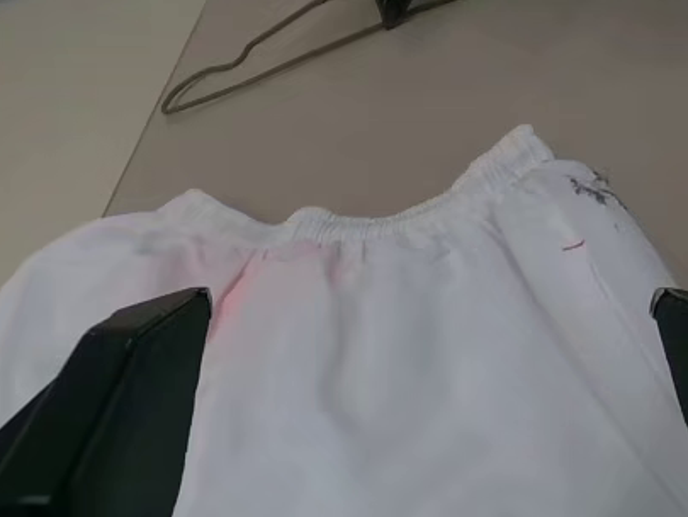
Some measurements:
Can you measure the surface at x=169, y=116 to the surface at x=389, y=392 in centimeters? -> 32.7 centimeters
So how far is the surface at x=72, y=490 from the surface at x=89, y=276 in centimeters? -> 35.0 centimeters
Give me the range from the camera to the surface at x=72, y=490. Answer in centimeters. -> 6.1 centimeters
60 centimeters: is the surface at x=561, y=303 farther than that from the camera? Write 1 for yes and 0 for no. -> 0
The surface at x=265, y=330 — depth in centimeters? -> 30.8 centimeters
Camera-to-surface at x=389, y=392 range in centimeters? -> 26.9 centimeters
Would you say the surface at x=459, y=514 or the surface at x=169, y=116 is farther from the camera? -> The surface at x=169, y=116
What distance is the surface at x=89, y=276 from the camera at in centimeters? -> 38.9 centimeters
